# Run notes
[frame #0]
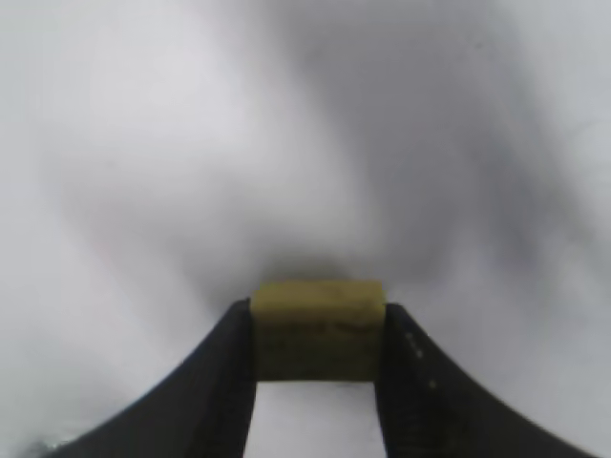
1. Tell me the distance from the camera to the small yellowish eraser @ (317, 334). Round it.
11 cm
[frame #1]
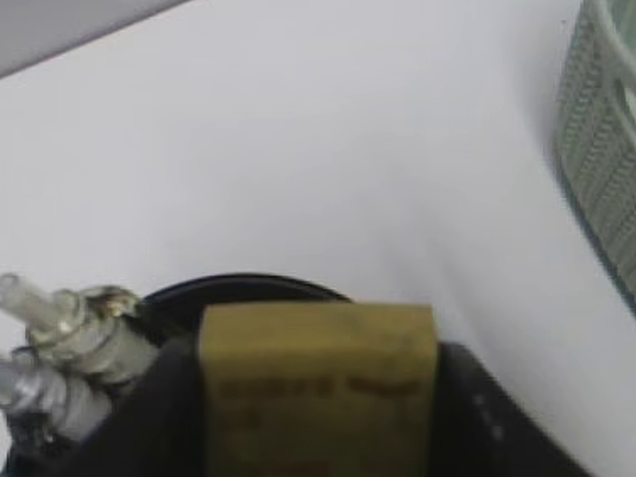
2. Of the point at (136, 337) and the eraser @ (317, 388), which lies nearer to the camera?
the eraser @ (317, 388)
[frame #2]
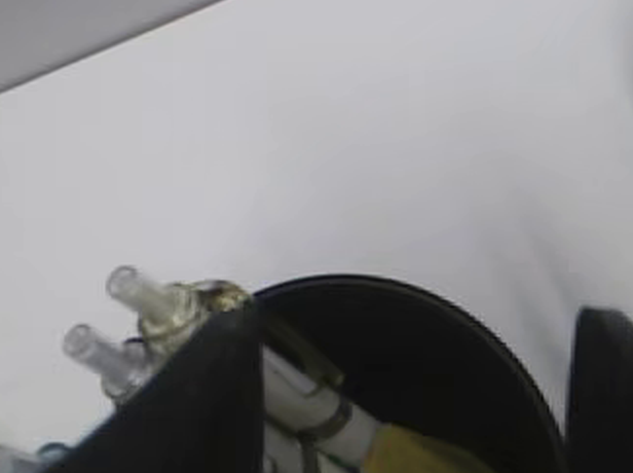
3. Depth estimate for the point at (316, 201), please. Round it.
30 cm
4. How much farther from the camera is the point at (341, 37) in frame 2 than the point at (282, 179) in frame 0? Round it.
17 cm
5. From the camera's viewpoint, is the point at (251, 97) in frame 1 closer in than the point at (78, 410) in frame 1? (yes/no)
no
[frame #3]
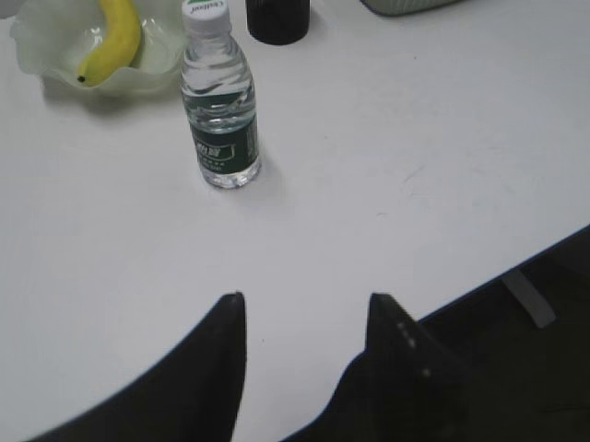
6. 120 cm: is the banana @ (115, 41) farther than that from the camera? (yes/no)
no
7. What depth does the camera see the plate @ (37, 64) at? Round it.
48 cm
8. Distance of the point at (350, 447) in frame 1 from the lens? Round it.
11 cm
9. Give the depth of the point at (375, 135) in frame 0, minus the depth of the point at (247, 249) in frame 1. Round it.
-13 cm
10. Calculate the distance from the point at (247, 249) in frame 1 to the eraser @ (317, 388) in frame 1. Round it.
16 cm
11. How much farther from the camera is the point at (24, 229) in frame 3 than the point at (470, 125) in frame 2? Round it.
11 cm
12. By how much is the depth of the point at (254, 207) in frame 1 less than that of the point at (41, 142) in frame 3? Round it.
20 cm
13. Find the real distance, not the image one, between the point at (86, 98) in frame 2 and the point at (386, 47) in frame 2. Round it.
10 cm
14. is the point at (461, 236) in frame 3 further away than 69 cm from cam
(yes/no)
no
